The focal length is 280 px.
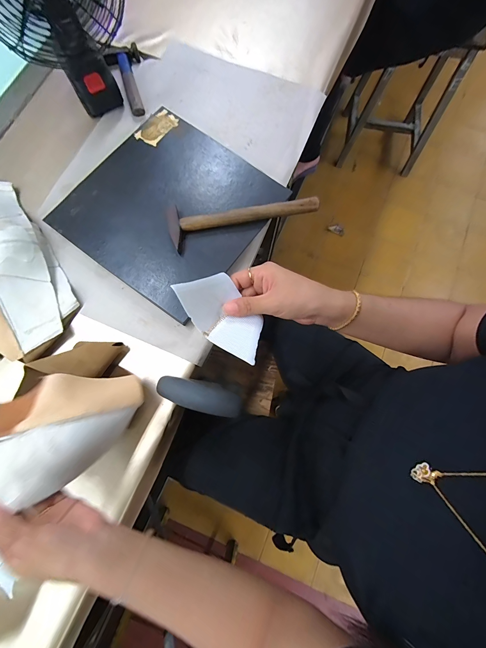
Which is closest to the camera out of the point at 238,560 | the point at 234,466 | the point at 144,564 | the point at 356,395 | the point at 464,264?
the point at 144,564

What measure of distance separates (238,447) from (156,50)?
82.9 centimetres

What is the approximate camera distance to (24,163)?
1.728 feet

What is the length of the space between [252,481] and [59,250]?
0.543 m

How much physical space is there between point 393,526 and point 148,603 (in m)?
0.246

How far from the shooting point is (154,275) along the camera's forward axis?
1.496 ft

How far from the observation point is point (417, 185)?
4.240 feet

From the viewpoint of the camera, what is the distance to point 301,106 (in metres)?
0.539

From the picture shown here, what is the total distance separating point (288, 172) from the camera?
0.536 meters

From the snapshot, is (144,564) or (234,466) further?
(234,466)

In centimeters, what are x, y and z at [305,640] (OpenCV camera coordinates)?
(5.9, 29.7, 26.4)

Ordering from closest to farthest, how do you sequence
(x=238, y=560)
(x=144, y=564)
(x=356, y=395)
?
(x=144, y=564)
(x=356, y=395)
(x=238, y=560)

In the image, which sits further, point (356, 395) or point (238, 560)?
point (238, 560)

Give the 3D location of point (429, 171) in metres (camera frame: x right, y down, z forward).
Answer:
(0.846, -0.692, 1.279)

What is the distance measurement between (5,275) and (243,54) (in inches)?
24.44

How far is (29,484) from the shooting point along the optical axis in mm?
310

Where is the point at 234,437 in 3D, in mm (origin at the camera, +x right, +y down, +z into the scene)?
(-18, 228, 563)

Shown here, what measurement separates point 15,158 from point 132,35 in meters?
0.354

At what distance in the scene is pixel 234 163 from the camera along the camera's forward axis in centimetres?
50.1

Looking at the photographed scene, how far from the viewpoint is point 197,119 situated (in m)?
0.541

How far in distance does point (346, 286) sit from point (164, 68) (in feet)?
3.303

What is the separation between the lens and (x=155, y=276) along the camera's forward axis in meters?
0.455

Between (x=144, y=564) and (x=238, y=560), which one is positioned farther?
(x=238, y=560)
